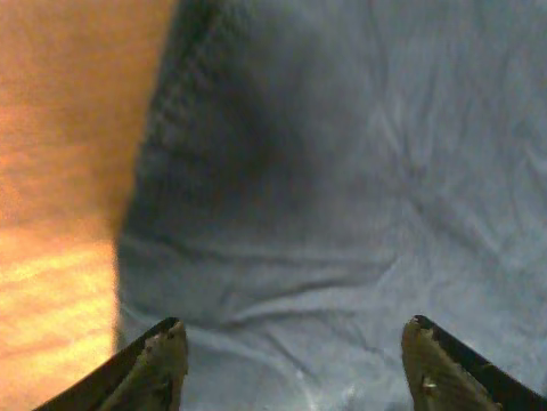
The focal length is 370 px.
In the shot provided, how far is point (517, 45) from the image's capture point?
0.179 metres

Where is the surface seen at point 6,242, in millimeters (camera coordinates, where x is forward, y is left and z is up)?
(144, 100, -14)

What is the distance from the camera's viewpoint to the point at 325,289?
16.6 cm

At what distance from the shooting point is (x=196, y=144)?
15.4 cm

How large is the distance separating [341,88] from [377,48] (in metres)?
0.026

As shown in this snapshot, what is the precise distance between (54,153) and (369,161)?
12.9 centimetres

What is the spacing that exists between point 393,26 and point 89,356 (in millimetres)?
192

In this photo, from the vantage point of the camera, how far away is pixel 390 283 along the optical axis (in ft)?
0.562

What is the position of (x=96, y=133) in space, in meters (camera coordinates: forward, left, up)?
(0.148, 0.069, 0.028)

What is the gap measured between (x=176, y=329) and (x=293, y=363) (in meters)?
0.089

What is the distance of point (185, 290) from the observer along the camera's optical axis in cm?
15.6

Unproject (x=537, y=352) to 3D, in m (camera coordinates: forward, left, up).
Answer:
(0.187, -0.140, -0.078)

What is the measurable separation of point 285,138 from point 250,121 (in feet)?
0.055

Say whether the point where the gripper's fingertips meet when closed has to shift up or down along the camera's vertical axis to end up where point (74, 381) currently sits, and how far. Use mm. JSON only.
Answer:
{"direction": "down", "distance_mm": 36}

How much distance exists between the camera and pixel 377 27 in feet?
0.543

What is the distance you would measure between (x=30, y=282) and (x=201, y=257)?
0.210ft

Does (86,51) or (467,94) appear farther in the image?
(467,94)

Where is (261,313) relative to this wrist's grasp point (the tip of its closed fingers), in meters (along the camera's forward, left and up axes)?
(0.066, 0.010, -0.013)

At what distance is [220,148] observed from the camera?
15.6 cm

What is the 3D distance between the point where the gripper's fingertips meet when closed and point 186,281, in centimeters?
7.3

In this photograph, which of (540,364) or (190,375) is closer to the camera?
(190,375)

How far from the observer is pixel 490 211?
0.179m

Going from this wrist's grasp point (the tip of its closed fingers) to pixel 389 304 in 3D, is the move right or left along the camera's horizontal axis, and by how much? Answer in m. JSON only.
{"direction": "right", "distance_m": 0.050}

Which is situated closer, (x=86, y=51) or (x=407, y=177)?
(x=86, y=51)

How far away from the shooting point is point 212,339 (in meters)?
0.158
